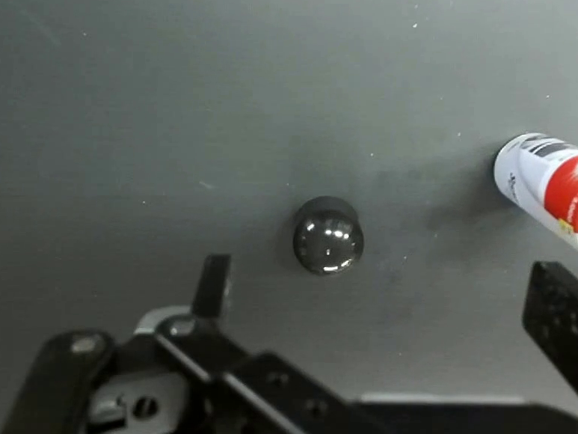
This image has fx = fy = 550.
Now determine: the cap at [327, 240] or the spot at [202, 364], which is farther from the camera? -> The cap at [327, 240] sits farther back.
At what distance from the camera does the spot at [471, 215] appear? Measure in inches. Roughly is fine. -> Looks like 17 inches.
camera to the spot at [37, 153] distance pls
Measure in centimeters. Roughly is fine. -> Somewhere near 43 centimeters.
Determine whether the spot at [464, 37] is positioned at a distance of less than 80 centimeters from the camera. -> yep
